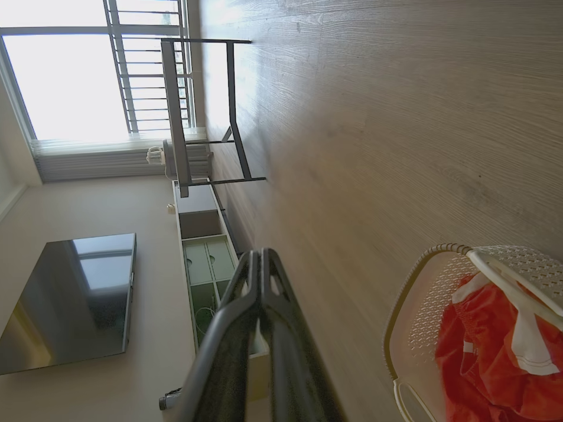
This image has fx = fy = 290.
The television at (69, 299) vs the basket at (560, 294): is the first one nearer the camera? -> No
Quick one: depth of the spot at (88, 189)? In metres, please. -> 3.089 m
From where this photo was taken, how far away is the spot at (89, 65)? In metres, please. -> 2.896 m
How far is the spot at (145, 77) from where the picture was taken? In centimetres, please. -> 313.0 cm
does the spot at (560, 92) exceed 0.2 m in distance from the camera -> Yes
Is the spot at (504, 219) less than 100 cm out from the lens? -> Yes
